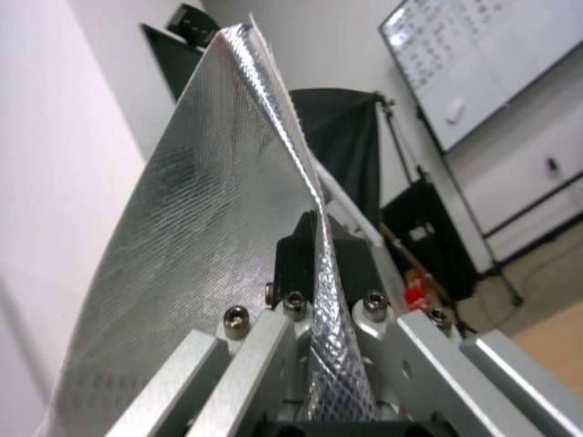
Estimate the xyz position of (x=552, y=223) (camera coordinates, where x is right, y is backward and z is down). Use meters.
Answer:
(2.030, -2.261, 0.019)

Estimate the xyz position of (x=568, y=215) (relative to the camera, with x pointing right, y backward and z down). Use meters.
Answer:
(2.114, -2.221, -0.030)

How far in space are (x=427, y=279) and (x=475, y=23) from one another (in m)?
1.50

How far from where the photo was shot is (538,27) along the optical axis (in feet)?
6.16

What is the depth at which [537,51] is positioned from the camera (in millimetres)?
1896

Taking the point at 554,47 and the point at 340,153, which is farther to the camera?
the point at 554,47

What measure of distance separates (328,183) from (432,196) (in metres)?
1.58

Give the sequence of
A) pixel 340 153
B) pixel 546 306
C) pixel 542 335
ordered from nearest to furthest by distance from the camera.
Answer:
pixel 542 335, pixel 340 153, pixel 546 306

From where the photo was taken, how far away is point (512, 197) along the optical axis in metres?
2.33

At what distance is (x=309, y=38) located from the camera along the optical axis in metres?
2.52

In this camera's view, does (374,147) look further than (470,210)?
No

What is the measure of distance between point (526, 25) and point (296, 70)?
5.397 feet

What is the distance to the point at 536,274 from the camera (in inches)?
81.91

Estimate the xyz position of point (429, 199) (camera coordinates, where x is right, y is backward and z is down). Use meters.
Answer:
(1.130, -2.417, -0.128)

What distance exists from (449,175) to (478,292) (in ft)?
2.53

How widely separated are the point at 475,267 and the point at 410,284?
53.3 centimetres

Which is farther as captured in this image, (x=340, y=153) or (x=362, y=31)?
(x=362, y=31)

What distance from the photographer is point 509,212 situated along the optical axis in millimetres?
2352

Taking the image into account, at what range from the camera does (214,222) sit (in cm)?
17.1

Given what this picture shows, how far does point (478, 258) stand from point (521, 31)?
127.1cm

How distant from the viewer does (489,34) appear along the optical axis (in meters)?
1.96

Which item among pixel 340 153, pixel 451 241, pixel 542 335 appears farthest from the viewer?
pixel 451 241

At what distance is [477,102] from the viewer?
204.0 centimetres
